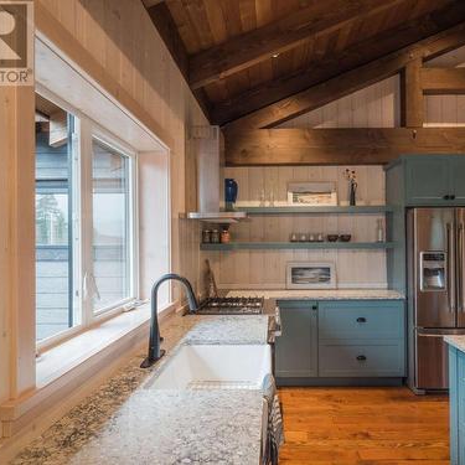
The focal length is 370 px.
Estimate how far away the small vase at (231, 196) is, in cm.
361.5
